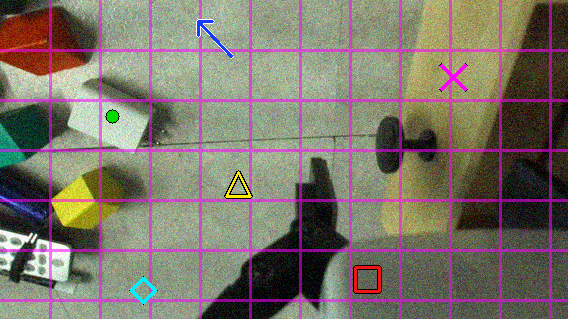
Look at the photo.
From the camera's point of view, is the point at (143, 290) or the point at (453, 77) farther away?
Of the point at (453, 77) and the point at (143, 290), the one farther from the camera is the point at (143, 290).

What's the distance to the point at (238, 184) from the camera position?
The picture puts the point at (238, 184) at a depth of 31.2 centimeters.

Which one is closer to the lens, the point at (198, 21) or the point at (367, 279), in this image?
Checking the point at (198, 21) against the point at (367, 279), the one with less depth is the point at (367, 279).

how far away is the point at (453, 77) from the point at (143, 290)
The straight-line distance between the point at (143, 290) and the point at (453, 77) is 37.7 centimeters.

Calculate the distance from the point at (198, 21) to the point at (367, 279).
As the crow flies, the point at (198, 21) to the point at (367, 279) is 23.3 centimeters.

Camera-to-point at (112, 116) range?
In this image, the depth of the point at (112, 116) is roughly 24.5 centimeters.

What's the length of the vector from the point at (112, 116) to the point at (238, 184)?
The distance separating the point at (112, 116) and the point at (238, 184) is roughly 12.5 centimeters.

